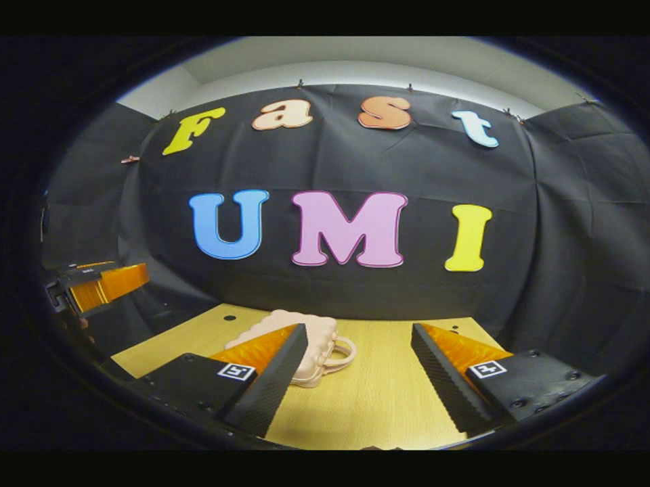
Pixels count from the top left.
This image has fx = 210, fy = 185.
(1) Taking depth into account, what's the distance between the spot at pixel (x=367, y=180) and the spot at pixel (x=521, y=295), in centimetres? Use a full sentence.
Solution: The real-world distance between the spot at pixel (x=367, y=180) and the spot at pixel (x=521, y=295) is approximately 87.3 centimeters.
(2) Depth comparison between the table near (x=367, y=396) and the spot at pixel (x=461, y=288): which is farther? Use a full sentence.
Solution: Of the table near (x=367, y=396) and the spot at pixel (x=461, y=288), the camera is farther from the spot at pixel (x=461, y=288).
(3) How far do you reckon the table near (x=367, y=396) is from the spot at pixel (x=461, y=288), in centimetres? Use a full sentence.
Solution: The estimated distance from the spot at pixel (x=461, y=288) to the table near (x=367, y=396) is 55.3 centimeters.
(4) How much distance separates the camera from the spot at pixel (x=292, y=190), in centimetres? Use a full sentence.
Solution: The camera sees the spot at pixel (x=292, y=190) at a depth of 63.5 centimeters.
(5) Report the depth value at the spot at pixel (x=359, y=355). Report lengths in centimetres. Use a full sentence.
Solution: From the lens, the spot at pixel (x=359, y=355) is about 48.4 centimeters away.
(6) Check whether the spot at pixel (x=301, y=230) lies at a greater depth than the spot at pixel (x=416, y=387).
Solution: Yes.
